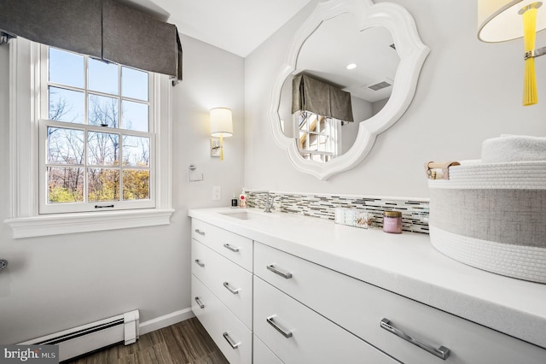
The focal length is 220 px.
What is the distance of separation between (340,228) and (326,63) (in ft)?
3.69

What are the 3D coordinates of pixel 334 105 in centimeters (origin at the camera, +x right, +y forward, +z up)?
(40, 147, 50)

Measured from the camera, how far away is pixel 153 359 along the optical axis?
154cm

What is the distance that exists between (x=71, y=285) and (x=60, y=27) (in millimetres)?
1707

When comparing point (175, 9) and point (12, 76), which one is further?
point (175, 9)

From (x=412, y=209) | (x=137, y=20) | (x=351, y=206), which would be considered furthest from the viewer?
(x=137, y=20)

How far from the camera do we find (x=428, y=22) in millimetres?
1070

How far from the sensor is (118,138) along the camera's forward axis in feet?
5.91

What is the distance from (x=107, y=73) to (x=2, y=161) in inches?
35.3

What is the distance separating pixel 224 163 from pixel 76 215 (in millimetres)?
1213

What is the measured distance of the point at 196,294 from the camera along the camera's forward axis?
6.31ft

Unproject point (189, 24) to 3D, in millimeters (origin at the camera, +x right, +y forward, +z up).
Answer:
(-714, 1927, 1351)

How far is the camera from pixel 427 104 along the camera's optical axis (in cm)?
107

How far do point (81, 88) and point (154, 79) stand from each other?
52 cm

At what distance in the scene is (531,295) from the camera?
0.48 meters

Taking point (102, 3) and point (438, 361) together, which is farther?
point (102, 3)

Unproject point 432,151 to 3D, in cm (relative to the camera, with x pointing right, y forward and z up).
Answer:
(75, 106, 14)

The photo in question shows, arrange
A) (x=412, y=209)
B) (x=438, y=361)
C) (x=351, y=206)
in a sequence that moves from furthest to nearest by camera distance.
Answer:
(x=351, y=206) > (x=412, y=209) > (x=438, y=361)

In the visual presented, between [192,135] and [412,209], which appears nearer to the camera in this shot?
[412,209]

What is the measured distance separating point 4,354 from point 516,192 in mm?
2482

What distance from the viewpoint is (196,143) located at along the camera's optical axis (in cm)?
212

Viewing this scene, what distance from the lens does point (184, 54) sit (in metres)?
2.05

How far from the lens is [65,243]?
156 centimetres
